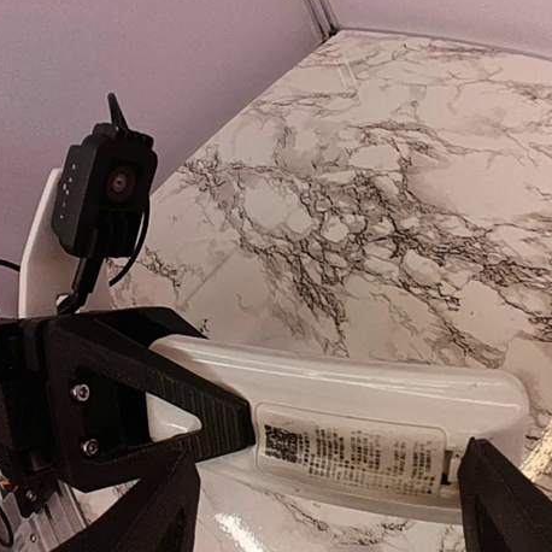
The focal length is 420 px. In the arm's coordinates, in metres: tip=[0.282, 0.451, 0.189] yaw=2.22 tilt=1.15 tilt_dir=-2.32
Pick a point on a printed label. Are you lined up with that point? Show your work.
Printed label: at (360, 456)
Where the gripper would land, going straight down: (350, 475)
Error right in the image ~ 0.004 m
Error up in the image ~ 0.005 m
Image right, in the arm's axes = (cos(yaw), sin(yaw)) = (cos(2.22), sin(2.22)) = (-0.605, 0.797)
Image up, in the arm's axes = (-sin(yaw), cos(yaw)) = (-0.797, -0.605)
Move = error right * image right + error up * image up = 0.004 * (-0.605, 0.797) + 0.005 * (-0.797, -0.605) = (-0.006, 0.000) m
Target = tip + move = (0.282, 0.451) + (-0.006, 0.000) = (0.276, 0.451) m
Distance to move = sqrt((-0.006)**2 + 0.000**2) = 0.006 m
Lined up (within 0.02 m)? 0.006 < 0.02, so yes
